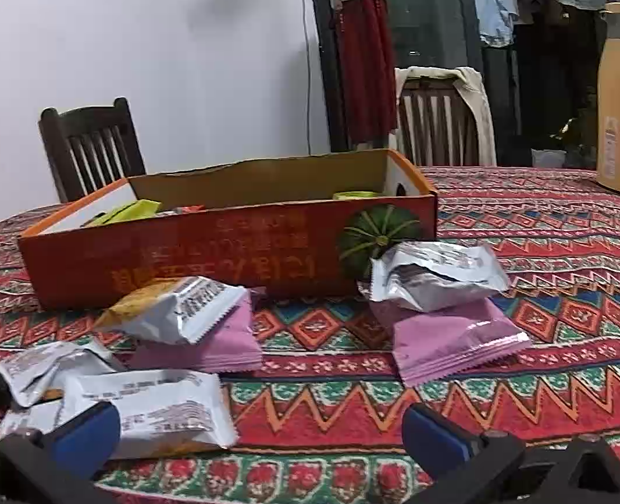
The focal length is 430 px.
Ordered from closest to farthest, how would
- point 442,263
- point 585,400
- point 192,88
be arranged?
point 585,400, point 442,263, point 192,88

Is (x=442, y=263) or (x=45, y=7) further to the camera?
(x=45, y=7)

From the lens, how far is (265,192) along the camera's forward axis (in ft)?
1.642

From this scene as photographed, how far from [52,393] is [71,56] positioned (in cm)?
114.1

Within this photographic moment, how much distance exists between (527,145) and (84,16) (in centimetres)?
342.7

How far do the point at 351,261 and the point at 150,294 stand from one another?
133 millimetres

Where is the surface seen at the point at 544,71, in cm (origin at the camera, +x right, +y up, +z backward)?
(202.5, 158.9, -308.7)

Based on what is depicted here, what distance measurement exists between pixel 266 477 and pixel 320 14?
1.802 metres

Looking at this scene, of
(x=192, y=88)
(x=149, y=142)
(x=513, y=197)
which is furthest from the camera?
(x=192, y=88)

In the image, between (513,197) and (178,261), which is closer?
(178,261)

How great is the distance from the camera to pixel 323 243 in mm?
284

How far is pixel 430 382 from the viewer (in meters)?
0.204

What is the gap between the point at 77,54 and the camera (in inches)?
39.88

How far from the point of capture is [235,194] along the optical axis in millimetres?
504

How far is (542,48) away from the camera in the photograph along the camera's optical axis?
3.002m

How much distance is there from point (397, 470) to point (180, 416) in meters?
0.095

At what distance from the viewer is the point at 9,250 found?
0.535 meters

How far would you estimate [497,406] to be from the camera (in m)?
0.181

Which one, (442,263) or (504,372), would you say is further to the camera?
(442,263)

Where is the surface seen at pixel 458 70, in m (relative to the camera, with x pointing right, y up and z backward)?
(0.600, 0.731, -1.546)

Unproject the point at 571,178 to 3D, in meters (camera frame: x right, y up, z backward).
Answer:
(0.444, 0.135, -0.629)

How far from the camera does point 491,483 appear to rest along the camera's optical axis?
6.8cm

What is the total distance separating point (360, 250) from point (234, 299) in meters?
0.092
